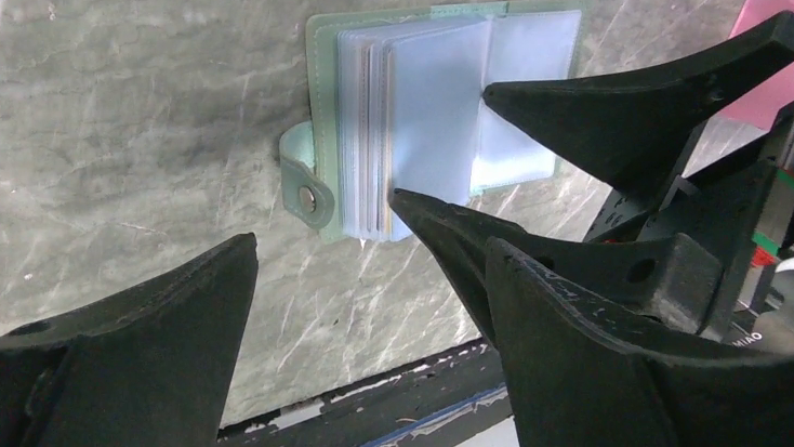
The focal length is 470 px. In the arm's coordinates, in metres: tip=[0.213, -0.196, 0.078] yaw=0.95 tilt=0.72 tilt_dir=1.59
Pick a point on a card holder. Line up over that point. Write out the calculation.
Card holder: pixel (526, 49)
Spot straight below the gripper: (312, 194)
Gap right in the image ≈ 0.137 m
Gap up in the image ≈ 0.038 m
Image right, in the arm's axes = (cos(yaw), sin(yaw)) = (cos(0.95), sin(0.95)) = (0.582, 0.813)
Image up, in the arm's axes = (-sin(yaw), cos(yaw)) = (-0.813, 0.582)
Move = gap right * image right + gap up * image up = 0.137 * (0.582, 0.813) + 0.038 * (-0.813, 0.582) = (0.049, 0.133) m
Target = tip + move = (0.213, -0.196) + (0.049, 0.133) = (0.262, -0.063) m
Distance to move = sqrt(0.049^2 + 0.133^2) = 0.142 m
Lined up to begin with (within 0.02 m)? 0.142 >= 0.02, so no
